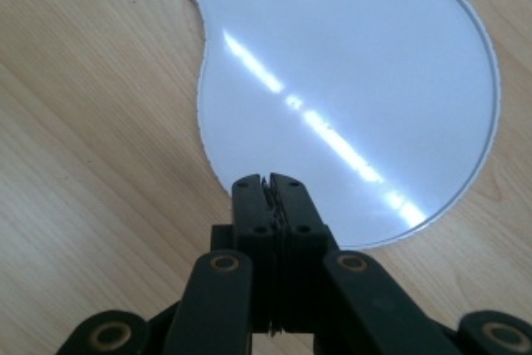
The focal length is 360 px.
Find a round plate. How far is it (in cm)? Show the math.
Pixel: (348, 87)
Opposite edges: (199, 116), (498, 116)
Span in the image = 498 - 199 = 299 px
True span ≈ 17.0 cm
Depth = focal length × true span / span in the image = 360 × 17.0 / 299 = 20.5 cm
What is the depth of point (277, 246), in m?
0.085
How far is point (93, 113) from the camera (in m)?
0.224
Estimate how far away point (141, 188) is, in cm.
22.6
